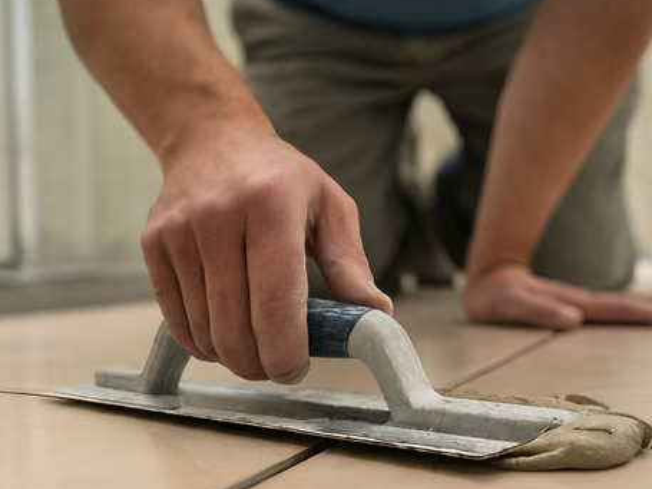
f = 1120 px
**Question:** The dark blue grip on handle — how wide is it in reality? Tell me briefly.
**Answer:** 2.9 centimeters

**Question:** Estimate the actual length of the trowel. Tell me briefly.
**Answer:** around 26.5 centimeters

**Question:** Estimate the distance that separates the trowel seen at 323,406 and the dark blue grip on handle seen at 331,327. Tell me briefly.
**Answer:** Just about 5.7 centimeters.

